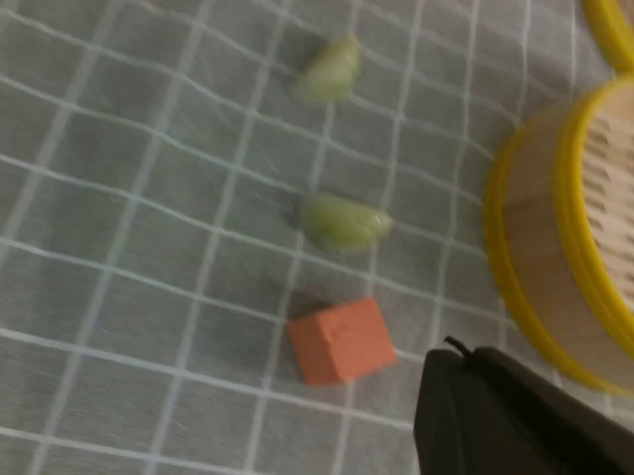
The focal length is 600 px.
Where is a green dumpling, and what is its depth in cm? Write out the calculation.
Position in the image: (345, 221)
Edge pixels: (297, 213), (383, 238)
Size in pixels = sqrt((383 - 297)^2 + (238 - 213)^2) = 90 px
True size: about 5.2 cm
Distance from the camera = focal length * true size / size in pixels = 600 * 5.2 / 90 = 34.7 cm
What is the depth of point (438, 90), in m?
0.42
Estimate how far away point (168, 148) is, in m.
0.32
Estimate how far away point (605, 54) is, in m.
0.51
